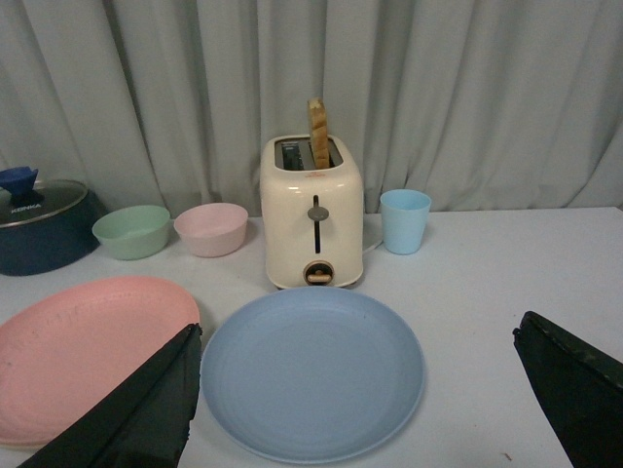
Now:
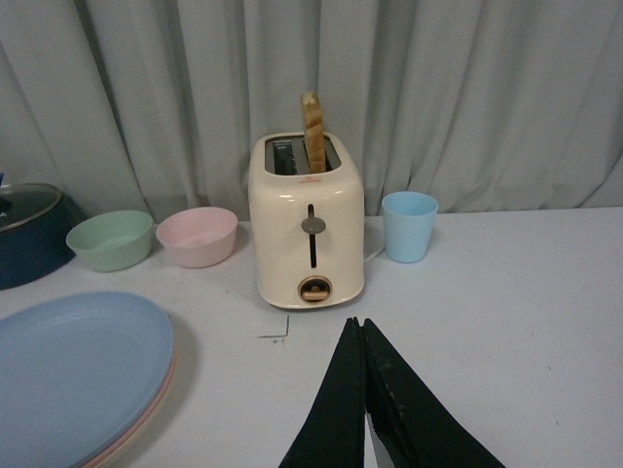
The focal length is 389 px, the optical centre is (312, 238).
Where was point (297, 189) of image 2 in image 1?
[303, 182]
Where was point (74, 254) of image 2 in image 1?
[99, 243]
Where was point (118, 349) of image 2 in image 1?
[142, 324]
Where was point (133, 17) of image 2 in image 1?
[159, 30]
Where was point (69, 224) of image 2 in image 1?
[93, 217]
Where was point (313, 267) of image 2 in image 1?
[317, 253]
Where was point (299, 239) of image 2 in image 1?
[305, 227]
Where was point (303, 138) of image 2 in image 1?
[309, 140]
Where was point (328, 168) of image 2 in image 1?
[331, 165]
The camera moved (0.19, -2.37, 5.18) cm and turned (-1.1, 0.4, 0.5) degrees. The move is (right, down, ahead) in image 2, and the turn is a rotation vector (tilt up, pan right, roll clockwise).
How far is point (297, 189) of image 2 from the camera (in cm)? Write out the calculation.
Match in image 1: (303, 182)
Lens distortion: small
Without the rotation = (303, 182) rotated by (1.1, -0.4, -0.5) degrees = (300, 174)
Disparity in y = 174 − 189 = -15 px
Pixels from centre = 174 − 238 = -64 px
Depth = (focal length × move down − pixels from centre × move ahead) / disparity = (389 × (-2.37) − (-64) × 5.18) / (-15) = (-921.93 − (-331.52)) / (-15) = -590.41 / (-15) = 39.4 cm
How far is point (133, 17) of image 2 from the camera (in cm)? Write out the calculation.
Match in image 1: (159, 30)
Lens distortion: small
Without the rotation = (159, 30) rotated by (1.1, -0.4, -0.5) degrees = (152, 21)
Disparity in x = 152 − 133 = 19 px
Pixels from centre = 152 − 312 = -160 px
Depth = (focal length × move right − pixels from centre × move ahead) / disparity = (389 × 0.19 − (-160) × 5.18) / 19 = (73.91 − (-828.8)) / 19 = 902.71 / 19 = 47.5 cm
